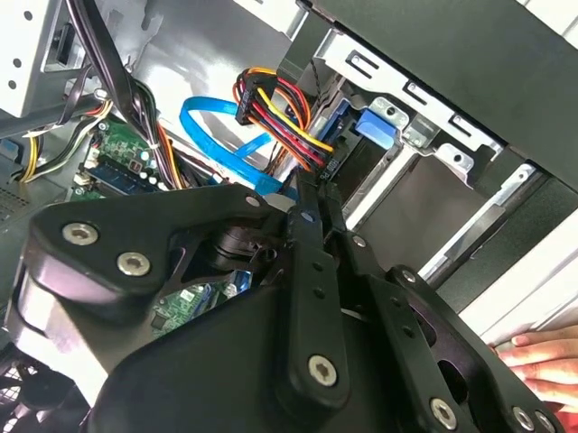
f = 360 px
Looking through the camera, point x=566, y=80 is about 12.4 cm away.
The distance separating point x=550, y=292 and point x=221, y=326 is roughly 41.3 cm.
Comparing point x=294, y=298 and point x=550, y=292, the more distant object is point x=550, y=292.
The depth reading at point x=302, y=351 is 6.7 cm.
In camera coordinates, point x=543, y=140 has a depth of 13.3 cm.
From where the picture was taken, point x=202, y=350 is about 6.6 cm away.
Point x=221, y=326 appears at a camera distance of 7.3 cm.
